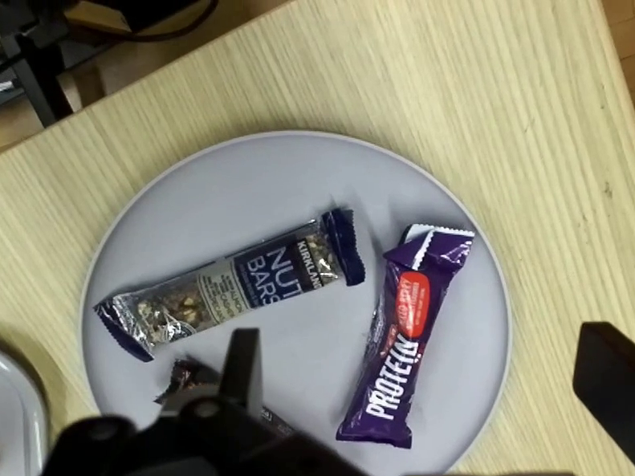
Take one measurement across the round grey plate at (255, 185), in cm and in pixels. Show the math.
Physical span ≈ 25.5 cm
Edge pixels: (99, 249), (510, 342)
Apparent span = sqrt((510 - 99)^2 + (342 - 249)^2) = 421 px
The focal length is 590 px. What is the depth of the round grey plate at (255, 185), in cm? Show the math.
Depth = focal length * physical span / apparent span = 590 * 25.5 / 421 = 35.7 cm
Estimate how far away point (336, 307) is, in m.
0.37
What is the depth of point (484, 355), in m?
0.37
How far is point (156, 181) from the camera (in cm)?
32.8
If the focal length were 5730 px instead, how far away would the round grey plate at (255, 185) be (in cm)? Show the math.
Depth = focal length * physical span / apparent span = 5730 * 25.5 / 421 = 347.1 cm
